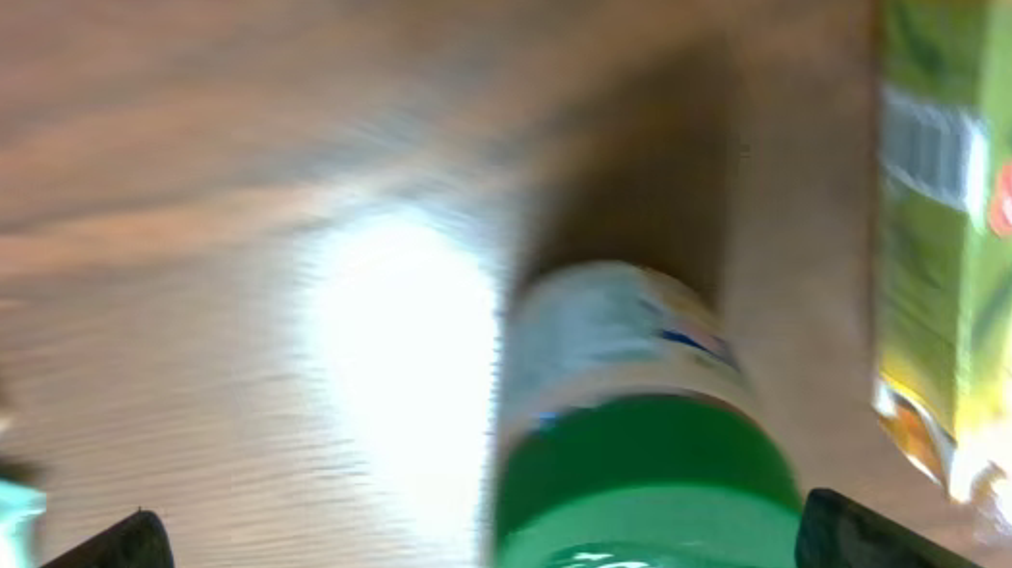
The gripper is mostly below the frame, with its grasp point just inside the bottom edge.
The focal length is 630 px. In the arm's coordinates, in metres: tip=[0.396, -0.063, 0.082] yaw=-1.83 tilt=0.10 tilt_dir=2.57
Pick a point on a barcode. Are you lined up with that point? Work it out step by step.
Barcode: pixel (933, 137)
Where the gripper would land: (484, 284)
Gap right in the picture: about 0.093 m
Gap up in the picture: about 0.047 m
Picture right, in the arm's axes = (cos(yaw), sin(yaw)) = (cos(-1.83), sin(-1.83)) = (-0.256, -0.967)
Picture up, in the arm's axes = (-sin(yaw), cos(yaw)) = (0.967, -0.256)
Move = gap right * picture right + gap up * picture up = 0.093 * (-0.256, -0.967) + 0.047 * (0.967, -0.256) = (0.022, -0.102) m
New position = tip + move = (0.396, -0.063) + (0.022, -0.102) = (0.418, -0.165) m
Length of the move = sqrt(0.022^2 + (-0.102)^2) = 0.104 m
Lined up (within 0.02 m)? 0.104 >= 0.02, so no
